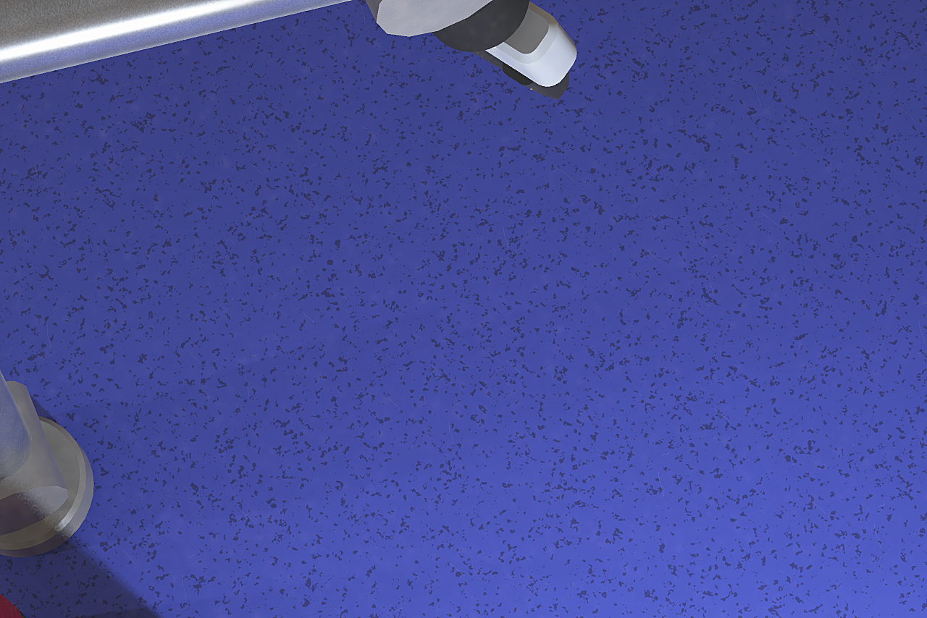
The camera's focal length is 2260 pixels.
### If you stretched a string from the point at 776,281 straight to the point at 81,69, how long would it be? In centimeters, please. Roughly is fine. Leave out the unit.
63

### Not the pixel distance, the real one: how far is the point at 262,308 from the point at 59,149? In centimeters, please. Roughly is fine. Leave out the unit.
23

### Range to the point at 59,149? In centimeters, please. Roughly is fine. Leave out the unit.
194

